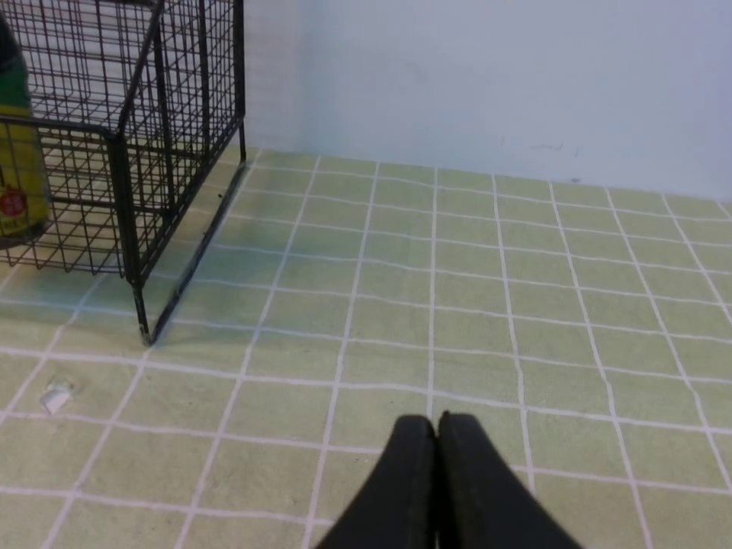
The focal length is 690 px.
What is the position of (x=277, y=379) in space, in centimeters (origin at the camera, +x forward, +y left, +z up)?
(34.6, 4.4, -5.2)

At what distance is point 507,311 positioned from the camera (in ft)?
1.34

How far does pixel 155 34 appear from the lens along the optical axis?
12.49 inches

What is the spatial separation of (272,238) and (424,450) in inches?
14.41

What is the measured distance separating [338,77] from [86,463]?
34.3 cm

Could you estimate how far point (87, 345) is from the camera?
14.07 inches

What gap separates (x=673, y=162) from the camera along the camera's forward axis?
0.55m

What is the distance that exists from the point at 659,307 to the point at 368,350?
192 mm

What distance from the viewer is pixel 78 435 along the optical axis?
31.0 centimetres

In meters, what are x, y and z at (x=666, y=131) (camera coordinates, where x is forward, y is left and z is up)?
(0.535, -0.236, 0.113)

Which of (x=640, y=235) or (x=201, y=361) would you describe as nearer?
(x=201, y=361)

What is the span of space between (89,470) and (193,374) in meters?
0.07

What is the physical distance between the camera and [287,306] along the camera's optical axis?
1.300 feet

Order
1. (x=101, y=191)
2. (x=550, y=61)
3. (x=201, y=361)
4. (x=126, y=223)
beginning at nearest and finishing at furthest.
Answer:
(x=126, y=223)
(x=201, y=361)
(x=101, y=191)
(x=550, y=61)

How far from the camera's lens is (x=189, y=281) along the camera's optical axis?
0.41 meters

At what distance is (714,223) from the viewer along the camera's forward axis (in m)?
0.53

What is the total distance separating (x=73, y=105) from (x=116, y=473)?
1.221ft

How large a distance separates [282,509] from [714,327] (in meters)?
0.28

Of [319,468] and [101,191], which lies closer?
[319,468]

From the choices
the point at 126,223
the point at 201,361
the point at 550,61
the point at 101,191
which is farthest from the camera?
the point at 550,61

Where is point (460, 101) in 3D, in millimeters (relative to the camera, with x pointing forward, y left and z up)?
(537, -73, 135)

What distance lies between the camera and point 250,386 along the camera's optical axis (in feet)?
1.12

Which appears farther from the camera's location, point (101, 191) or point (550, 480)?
point (101, 191)
